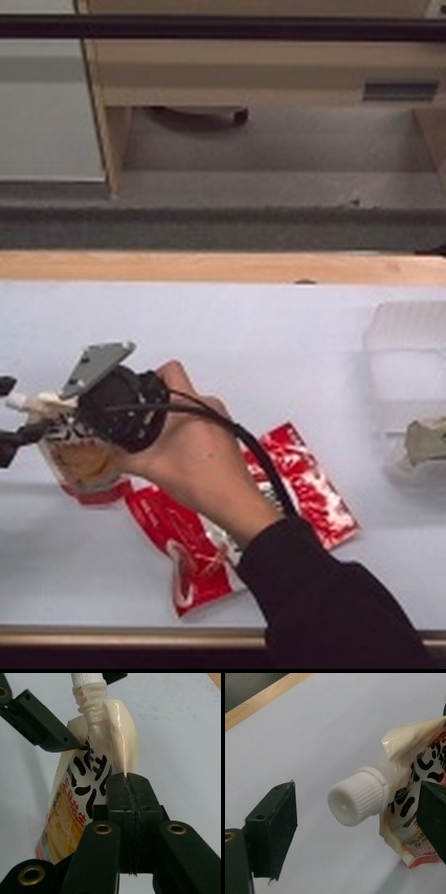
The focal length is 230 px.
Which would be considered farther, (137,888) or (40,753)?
(40,753)

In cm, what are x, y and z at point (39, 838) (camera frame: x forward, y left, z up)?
(22.0, 6.9, -5.3)

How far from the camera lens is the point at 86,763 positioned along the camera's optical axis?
116 millimetres

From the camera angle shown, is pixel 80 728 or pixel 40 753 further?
pixel 40 753

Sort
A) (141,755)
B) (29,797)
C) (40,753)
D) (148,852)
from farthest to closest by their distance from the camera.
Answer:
(141,755)
(40,753)
(29,797)
(148,852)

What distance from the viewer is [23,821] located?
0.224m

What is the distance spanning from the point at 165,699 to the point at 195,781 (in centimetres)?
14.8

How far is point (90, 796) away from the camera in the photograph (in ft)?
0.386

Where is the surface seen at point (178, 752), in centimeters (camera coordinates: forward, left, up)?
(31.5, -9.4, 4.3)

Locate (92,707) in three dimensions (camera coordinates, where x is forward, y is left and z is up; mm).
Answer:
(99, 8, 34)

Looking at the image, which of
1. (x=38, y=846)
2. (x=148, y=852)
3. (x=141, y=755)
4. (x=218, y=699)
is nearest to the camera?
(x=148, y=852)

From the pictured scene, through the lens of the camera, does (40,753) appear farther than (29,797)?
Yes

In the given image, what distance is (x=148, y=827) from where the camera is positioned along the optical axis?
7.5cm

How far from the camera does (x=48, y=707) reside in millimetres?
300

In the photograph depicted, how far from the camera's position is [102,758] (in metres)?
0.104

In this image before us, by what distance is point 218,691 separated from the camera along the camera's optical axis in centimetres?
40.4

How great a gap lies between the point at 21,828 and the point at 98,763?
0.488 feet

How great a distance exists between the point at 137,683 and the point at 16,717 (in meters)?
0.300

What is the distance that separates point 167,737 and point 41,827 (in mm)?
210

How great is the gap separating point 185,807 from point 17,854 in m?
0.192

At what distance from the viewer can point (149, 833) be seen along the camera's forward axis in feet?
0.248

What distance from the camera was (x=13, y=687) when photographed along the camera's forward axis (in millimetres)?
302

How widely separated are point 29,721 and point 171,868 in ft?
0.304
